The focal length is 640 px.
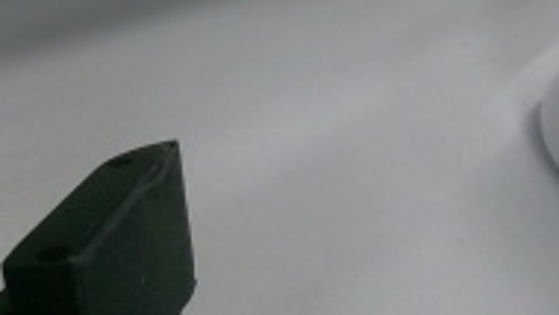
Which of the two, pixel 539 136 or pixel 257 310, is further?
pixel 539 136

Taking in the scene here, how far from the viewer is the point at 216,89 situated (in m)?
0.194

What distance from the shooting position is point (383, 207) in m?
0.187

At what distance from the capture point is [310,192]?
0.184m

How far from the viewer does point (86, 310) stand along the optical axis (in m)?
0.075

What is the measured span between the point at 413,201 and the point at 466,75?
57mm

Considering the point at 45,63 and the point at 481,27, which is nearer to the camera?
the point at 45,63

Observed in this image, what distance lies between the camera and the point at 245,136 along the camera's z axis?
18.9 cm

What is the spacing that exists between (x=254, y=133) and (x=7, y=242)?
0.232ft

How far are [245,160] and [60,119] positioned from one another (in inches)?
1.98

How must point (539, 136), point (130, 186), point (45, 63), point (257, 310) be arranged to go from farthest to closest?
point (539, 136), point (45, 63), point (257, 310), point (130, 186)

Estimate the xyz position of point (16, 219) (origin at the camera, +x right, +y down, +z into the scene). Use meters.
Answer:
(-0.064, 0.015, 0.164)

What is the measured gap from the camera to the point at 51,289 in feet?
0.245

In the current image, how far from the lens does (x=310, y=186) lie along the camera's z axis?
0.185 metres

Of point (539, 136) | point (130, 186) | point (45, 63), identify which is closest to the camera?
point (130, 186)

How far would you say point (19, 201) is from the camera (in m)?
0.166

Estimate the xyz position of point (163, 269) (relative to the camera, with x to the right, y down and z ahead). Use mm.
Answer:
(-17, 17, 99)

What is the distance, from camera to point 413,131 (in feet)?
0.666

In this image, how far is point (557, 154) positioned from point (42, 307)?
0.175 m

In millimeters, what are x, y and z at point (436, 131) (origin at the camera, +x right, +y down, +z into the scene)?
(52, -9, 205)

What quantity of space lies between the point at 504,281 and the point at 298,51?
0.096 m

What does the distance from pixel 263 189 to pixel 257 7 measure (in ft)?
0.215
